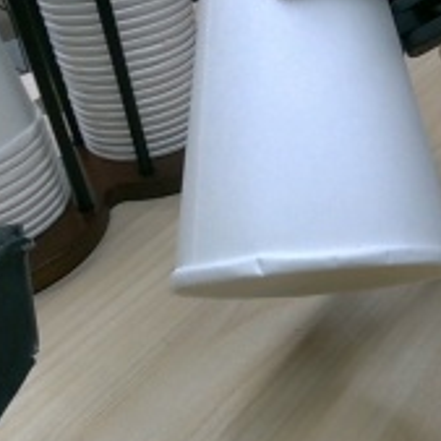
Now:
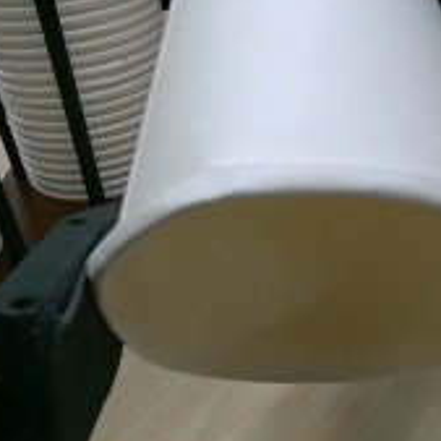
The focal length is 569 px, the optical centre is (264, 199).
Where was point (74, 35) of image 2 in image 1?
[124, 24]
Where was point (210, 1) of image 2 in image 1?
out of view
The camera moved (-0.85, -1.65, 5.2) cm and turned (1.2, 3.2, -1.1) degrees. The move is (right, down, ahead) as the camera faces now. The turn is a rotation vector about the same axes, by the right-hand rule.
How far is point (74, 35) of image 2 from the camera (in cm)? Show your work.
Same point in image 1: (124, 24)
Lens distortion: small
With the camera's turn undone = (124, 24) rotated by (-1.2, -3.2, 1.1) degrees = (94, 31)
Shift in x = 94 − 74 = 20 px
Pixels from centre = 94 − 264 = -170 px
Depth = (focal length × move right − pixels from centre × move ahead) ÷ shift = (569 × (-0.85) − (-170) × 5.2) ÷ 20 = (-483.65 − (-884)) ÷ 20 = 400.35 ÷ 20 = 20.0 cm
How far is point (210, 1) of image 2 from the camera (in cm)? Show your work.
Same point in image 1: out of view, so can't triangulate
Estimated depth ≈ 8.1 cm
